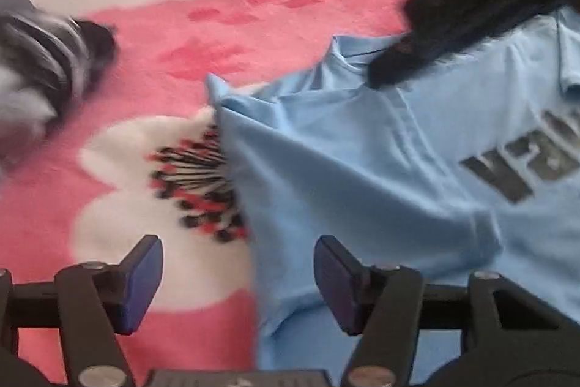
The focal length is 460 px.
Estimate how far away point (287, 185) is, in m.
0.259
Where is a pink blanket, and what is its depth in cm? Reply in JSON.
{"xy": [134, 165], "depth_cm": 31.9}
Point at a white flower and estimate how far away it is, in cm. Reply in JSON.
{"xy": [205, 270], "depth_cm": 22.5}
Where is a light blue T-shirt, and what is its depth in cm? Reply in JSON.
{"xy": [514, 160], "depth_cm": 24.0}
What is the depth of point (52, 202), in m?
0.298
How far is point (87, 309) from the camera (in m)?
0.080
